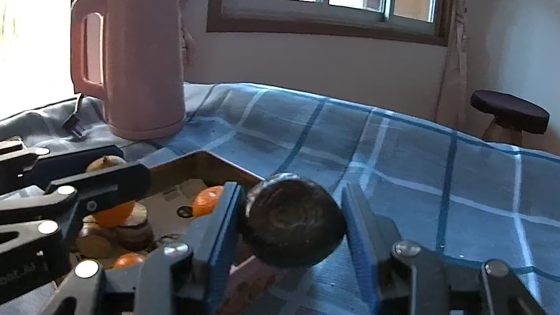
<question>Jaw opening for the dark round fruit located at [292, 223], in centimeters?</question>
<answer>3.5cm.</answer>
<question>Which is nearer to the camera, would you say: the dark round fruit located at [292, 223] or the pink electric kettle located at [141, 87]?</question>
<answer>The dark round fruit.</answer>
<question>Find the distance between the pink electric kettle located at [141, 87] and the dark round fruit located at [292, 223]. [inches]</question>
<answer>15.2in.</answer>
